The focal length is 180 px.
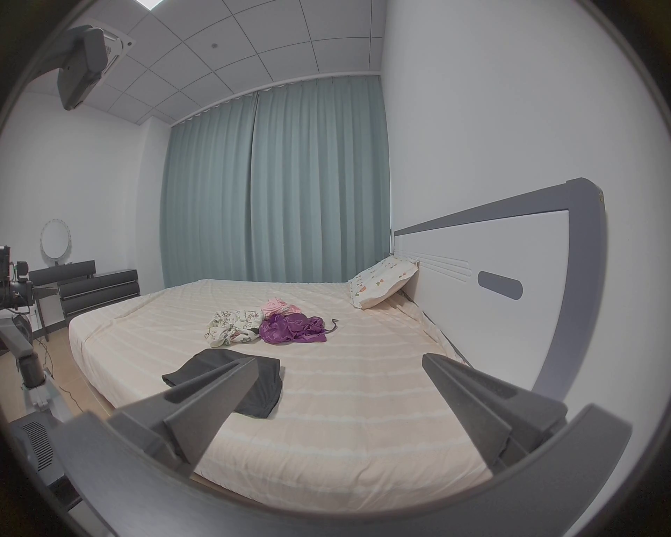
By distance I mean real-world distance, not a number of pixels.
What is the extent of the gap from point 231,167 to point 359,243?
6.004 ft

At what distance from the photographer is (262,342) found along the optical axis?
0.626m

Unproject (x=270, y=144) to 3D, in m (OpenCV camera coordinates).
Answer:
(-0.757, -1.463, 1.813)

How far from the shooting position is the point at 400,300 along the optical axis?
1.010 m

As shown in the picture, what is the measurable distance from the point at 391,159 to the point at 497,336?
175.4 centimetres

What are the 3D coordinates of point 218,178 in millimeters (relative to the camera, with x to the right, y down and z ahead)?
(-1482, -1142, 1922)

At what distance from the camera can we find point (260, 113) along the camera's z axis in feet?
5.783

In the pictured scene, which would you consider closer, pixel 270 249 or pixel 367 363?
pixel 367 363

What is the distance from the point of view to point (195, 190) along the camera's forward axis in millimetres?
1974

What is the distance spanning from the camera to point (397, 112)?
1.165 meters

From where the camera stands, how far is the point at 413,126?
2.874ft

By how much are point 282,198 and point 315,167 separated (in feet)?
1.617

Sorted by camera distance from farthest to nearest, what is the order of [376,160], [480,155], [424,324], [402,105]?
[376,160]
[402,105]
[424,324]
[480,155]

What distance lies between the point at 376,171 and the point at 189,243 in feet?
8.382

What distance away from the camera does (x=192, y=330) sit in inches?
25.79

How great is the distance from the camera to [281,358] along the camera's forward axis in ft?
1.752

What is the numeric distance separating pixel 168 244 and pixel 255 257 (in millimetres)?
1597

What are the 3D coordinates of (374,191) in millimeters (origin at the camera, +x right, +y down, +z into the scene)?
(417, -817, 1804)

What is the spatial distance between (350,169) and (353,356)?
1.816 m

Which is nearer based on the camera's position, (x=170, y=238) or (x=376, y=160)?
(x=376, y=160)

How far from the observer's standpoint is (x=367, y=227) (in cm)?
187.7

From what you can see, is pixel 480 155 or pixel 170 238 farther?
pixel 170 238

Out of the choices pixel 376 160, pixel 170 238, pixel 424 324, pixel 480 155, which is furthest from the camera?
pixel 170 238
